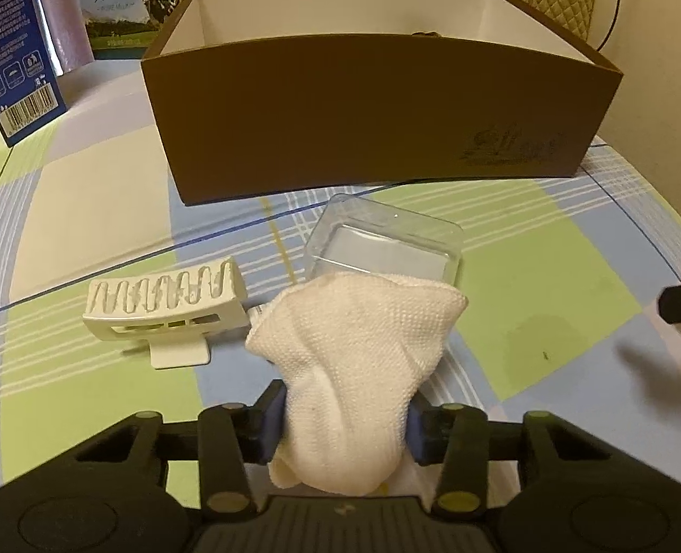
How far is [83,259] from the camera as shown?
24.3cm

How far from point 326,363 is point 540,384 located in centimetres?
14.1

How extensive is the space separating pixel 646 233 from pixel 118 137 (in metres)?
0.506

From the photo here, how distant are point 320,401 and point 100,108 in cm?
43.7

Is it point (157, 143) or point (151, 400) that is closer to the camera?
point (151, 400)

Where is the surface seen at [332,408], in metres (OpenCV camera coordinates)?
(-0.003, 0.044, 0.126)

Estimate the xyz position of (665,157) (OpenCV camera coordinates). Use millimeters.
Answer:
(716, -276, 625)

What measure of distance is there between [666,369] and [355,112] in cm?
27.5

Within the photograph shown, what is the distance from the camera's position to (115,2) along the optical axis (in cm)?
37.2

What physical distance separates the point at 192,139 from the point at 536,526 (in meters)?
0.252

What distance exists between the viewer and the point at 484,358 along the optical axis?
0.208 metres

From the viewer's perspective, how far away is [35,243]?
25.1 centimetres

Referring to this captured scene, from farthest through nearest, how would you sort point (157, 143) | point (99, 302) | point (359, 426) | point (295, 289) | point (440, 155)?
point (157, 143), point (440, 155), point (99, 302), point (295, 289), point (359, 426)

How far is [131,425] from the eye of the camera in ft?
0.277

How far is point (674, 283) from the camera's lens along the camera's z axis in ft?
0.799

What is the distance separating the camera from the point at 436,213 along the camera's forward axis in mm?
276

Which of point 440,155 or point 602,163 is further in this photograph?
point 602,163

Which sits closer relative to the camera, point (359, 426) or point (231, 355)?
point (359, 426)

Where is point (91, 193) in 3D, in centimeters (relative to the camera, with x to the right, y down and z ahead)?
(-21.2, -7.3, 28.3)

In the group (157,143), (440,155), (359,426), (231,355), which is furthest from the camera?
(157,143)

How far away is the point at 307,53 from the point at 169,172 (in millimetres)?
162

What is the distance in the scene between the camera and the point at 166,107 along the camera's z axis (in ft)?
0.668

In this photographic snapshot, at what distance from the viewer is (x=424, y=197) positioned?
0.285 meters
